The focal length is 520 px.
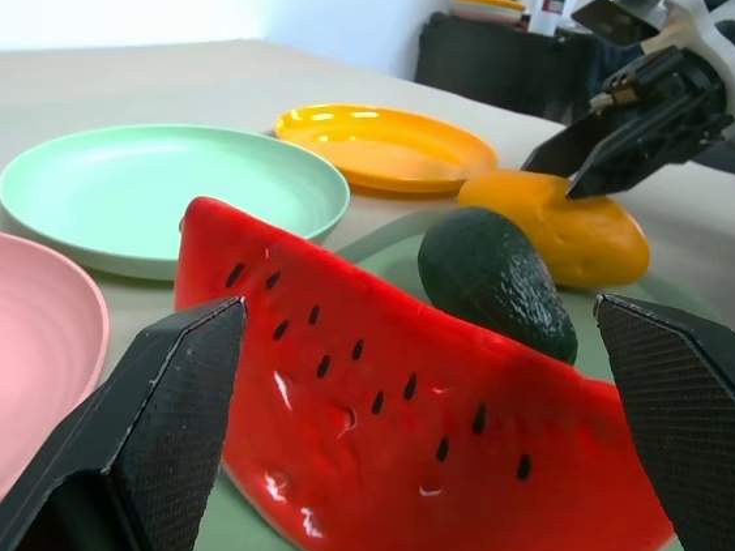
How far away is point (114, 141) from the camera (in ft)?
1.217

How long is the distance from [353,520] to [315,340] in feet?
0.160

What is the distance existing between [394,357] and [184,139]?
33.0 cm

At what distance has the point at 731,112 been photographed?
256mm

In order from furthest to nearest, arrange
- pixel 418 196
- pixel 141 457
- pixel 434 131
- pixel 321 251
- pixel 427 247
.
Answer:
pixel 434 131
pixel 418 196
pixel 427 247
pixel 321 251
pixel 141 457

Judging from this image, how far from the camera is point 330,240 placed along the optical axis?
0.309 m

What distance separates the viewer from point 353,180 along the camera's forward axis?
385mm

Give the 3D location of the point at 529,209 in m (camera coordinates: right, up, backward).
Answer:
(0.088, 0.036, -0.279)

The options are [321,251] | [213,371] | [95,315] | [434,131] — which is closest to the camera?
[213,371]

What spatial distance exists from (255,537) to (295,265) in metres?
0.078

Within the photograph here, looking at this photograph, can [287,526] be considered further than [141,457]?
Yes

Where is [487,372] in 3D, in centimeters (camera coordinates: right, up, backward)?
(2.8, -2.2, -11.8)

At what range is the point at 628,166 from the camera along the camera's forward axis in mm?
252

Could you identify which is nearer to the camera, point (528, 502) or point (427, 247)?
point (528, 502)

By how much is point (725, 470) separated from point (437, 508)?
7.3 cm

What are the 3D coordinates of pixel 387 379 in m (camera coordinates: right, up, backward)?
(0.005, -0.027, -0.132)

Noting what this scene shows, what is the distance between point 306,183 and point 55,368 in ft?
0.701

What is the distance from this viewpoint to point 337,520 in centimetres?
13.9

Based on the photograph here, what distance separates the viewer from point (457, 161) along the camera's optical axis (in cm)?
46.7

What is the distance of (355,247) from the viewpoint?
30.5 cm

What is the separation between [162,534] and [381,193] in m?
0.339

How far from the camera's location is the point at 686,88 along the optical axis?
25.5cm

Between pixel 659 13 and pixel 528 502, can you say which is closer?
pixel 528 502
